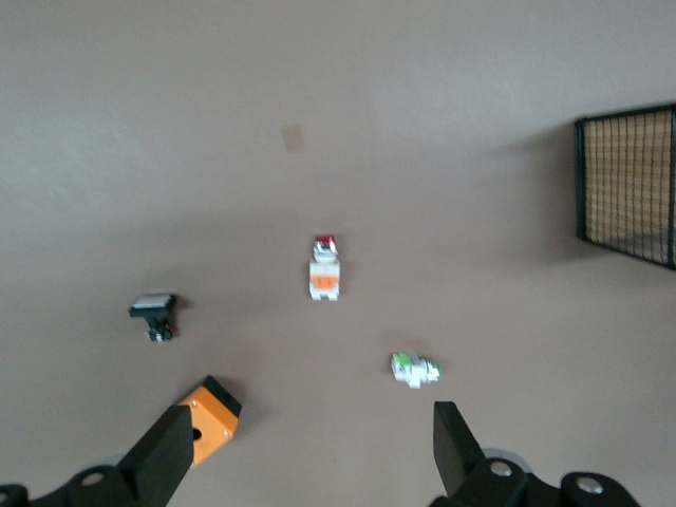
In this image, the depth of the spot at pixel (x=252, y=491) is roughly 0.630 m.
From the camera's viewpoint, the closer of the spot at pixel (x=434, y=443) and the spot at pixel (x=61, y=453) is the spot at pixel (x=434, y=443).
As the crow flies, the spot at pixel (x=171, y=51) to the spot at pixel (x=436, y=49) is 0.312 m.
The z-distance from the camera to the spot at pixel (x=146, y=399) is 0.585 m.
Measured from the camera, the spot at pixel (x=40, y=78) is 0.476 m away.
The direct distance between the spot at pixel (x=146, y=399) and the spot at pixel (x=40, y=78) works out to 0.434 m.
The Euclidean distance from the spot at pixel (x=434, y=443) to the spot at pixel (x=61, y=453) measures 0.674 m.
